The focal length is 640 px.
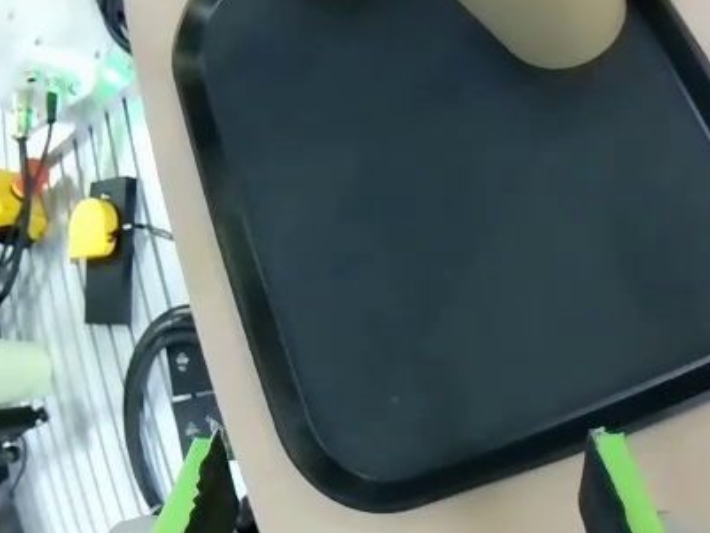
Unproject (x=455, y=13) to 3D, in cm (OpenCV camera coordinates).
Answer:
(5.0, -12.9, 30.8)

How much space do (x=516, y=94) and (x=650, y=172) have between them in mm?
74

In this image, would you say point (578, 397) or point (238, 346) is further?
point (238, 346)

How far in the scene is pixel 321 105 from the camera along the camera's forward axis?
344 millimetres

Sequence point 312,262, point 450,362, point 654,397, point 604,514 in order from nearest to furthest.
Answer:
point 604,514 < point 654,397 < point 450,362 < point 312,262

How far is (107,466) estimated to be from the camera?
63.4cm

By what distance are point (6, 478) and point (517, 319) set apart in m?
0.74

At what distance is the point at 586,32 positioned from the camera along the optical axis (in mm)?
245

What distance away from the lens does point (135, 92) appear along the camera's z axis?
64.3 centimetres

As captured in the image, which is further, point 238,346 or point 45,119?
point 45,119

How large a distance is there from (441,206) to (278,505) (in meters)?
0.19

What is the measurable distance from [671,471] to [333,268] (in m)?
0.19

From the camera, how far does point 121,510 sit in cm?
62.1

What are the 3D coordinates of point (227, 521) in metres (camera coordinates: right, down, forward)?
(-0.029, 0.056, 0.133)

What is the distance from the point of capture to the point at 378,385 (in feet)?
1.03

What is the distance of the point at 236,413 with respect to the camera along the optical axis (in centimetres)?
36.0

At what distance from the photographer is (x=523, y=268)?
28.2cm

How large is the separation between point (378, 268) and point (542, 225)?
8.5 centimetres

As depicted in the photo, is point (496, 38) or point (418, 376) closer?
point (496, 38)

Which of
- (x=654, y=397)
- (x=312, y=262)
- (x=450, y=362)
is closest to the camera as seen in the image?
(x=654, y=397)

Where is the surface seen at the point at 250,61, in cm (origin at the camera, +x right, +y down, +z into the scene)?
(-6.4, -12.4, 37.4)

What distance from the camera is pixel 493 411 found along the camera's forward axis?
0.28 m

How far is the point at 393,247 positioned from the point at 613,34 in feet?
0.48
